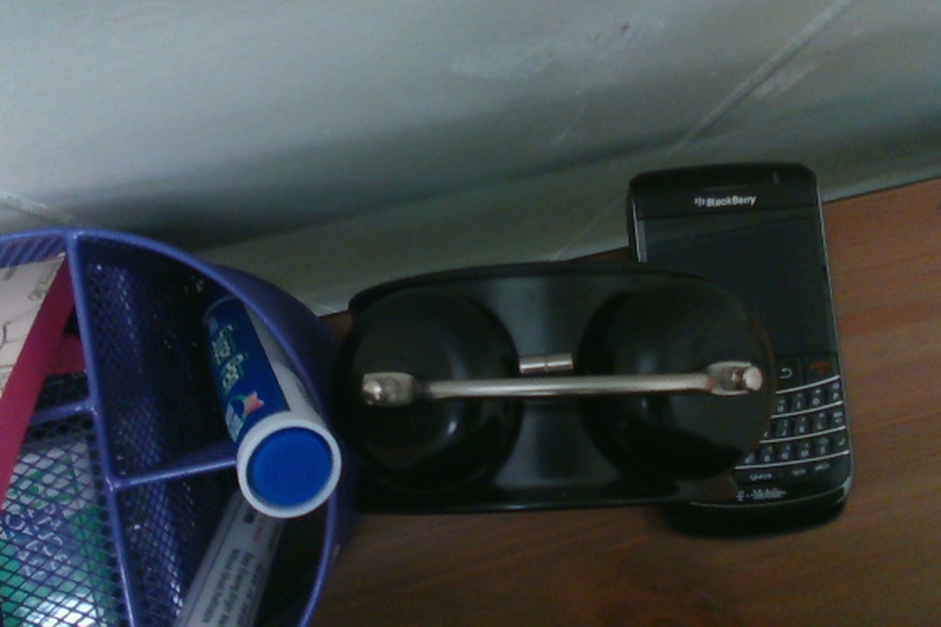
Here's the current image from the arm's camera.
Query: At what distance from the camera does the BlackBerry phone at (785, 266) appear?
Result: About 0.304 metres from the camera.
Query: At what distance from the camera does the black oval case at (548, 390) appear?
Result: About 0.192 metres from the camera.
Query: Roughly how long would you say the black oval case at (548, 390) is?
Result: Estimated 0.090 metres.
